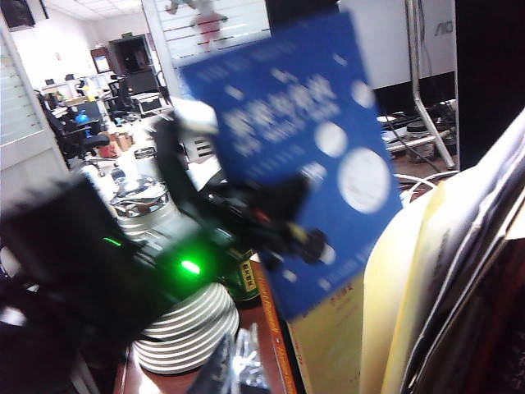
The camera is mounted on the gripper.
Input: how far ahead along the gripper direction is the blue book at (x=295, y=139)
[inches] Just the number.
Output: 8.2
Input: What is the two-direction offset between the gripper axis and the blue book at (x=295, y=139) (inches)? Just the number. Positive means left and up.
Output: -1.1, -1.3
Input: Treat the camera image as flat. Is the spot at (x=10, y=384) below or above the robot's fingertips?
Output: below
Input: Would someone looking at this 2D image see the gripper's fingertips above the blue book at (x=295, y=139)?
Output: no
